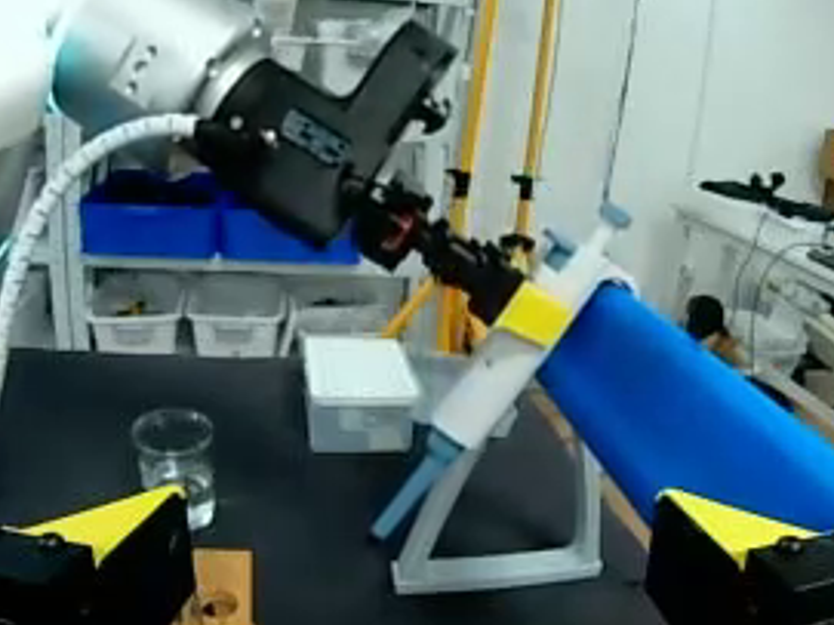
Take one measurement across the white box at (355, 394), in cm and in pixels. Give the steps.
Physical span ≈ 10.8 cm
Opposite edges: (306, 394), (420, 394)
Apparent span = 420 - 306 = 114 px
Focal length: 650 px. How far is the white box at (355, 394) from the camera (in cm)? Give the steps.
Distance from the camera = focal length × physical span / apparent span = 650 × 10.8 / 114 = 61.6 cm
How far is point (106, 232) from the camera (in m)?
1.71
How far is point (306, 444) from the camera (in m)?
0.62
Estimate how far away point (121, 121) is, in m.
0.27
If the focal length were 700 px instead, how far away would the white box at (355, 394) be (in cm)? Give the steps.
Distance from the camera = focal length × physical span / apparent span = 700 × 10.8 / 114 = 66.3 cm
